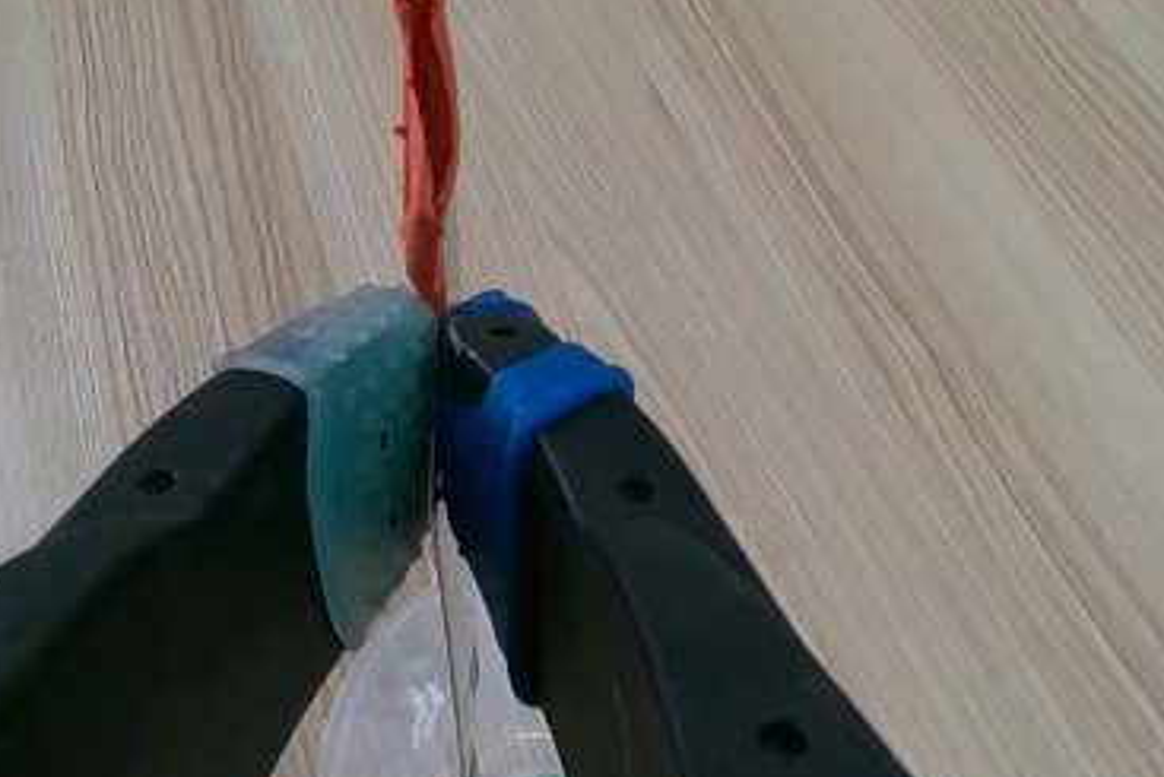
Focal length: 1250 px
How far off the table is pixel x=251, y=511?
Its height is 26.1 cm.
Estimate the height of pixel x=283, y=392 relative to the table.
Its height is 25.9 cm.
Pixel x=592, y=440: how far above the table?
It's 26.0 cm up.
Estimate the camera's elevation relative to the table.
The camera is at 34.6 cm.
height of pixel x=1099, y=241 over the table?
It's 0.0 cm up.
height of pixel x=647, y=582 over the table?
It's 27.2 cm up.
